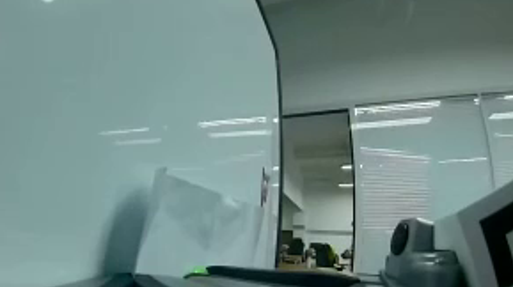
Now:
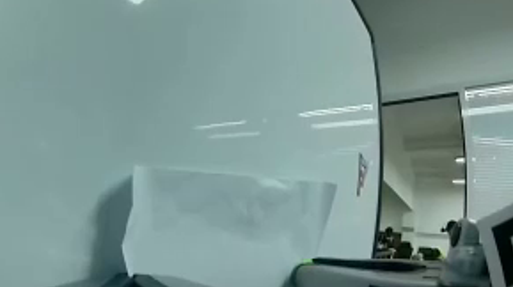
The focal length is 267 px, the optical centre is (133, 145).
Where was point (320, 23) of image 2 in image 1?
[231, 28]
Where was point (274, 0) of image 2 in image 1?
out of view
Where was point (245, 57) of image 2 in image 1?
[138, 49]
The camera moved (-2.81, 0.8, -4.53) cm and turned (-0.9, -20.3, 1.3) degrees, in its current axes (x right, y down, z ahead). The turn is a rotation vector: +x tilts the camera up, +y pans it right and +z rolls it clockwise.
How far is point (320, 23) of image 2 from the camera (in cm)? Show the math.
Match in image 1: (231, 28)
Lens distortion: too large to triangulate
Depth by eye ≈ 24.6 cm
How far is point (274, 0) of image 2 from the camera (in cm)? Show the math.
Match in image 1: out of view, so can't triangulate
Depth by eye ≈ 18.8 cm
